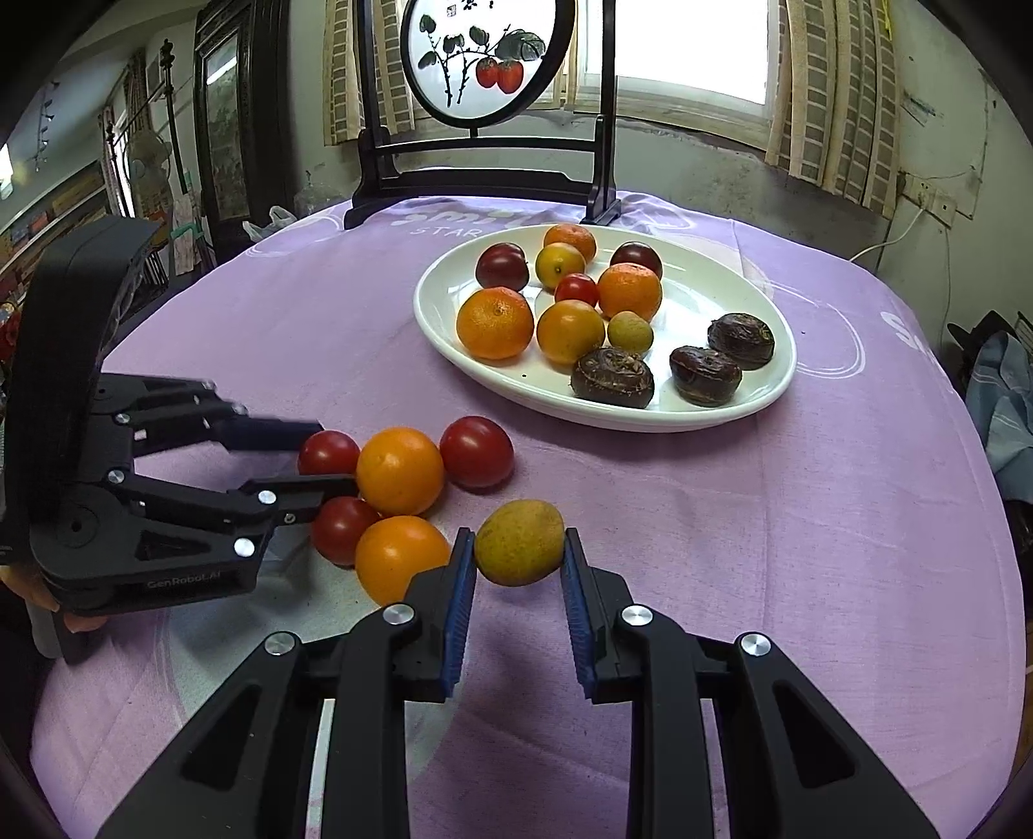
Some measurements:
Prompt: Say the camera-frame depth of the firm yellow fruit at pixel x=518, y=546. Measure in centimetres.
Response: ~10.6 centimetres

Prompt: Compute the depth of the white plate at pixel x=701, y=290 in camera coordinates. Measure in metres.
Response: ~0.285 metres

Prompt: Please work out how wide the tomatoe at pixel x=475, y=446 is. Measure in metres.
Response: ~0.029 metres

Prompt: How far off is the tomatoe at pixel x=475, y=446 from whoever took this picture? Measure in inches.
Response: ~6.4 inches

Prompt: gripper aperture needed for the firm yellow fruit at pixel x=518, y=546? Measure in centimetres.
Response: ~2.5 centimetres

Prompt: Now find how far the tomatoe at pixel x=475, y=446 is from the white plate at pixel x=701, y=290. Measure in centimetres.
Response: ~24.2 centimetres

